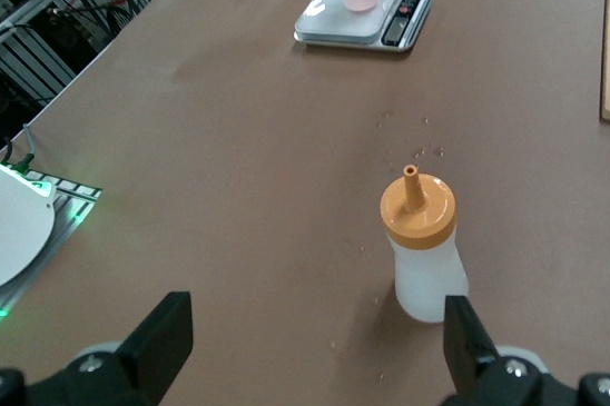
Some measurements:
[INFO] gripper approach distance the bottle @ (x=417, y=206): 133 millimeters
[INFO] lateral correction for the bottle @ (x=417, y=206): Right
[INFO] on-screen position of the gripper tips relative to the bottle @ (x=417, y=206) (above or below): Below
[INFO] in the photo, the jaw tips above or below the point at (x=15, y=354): Above
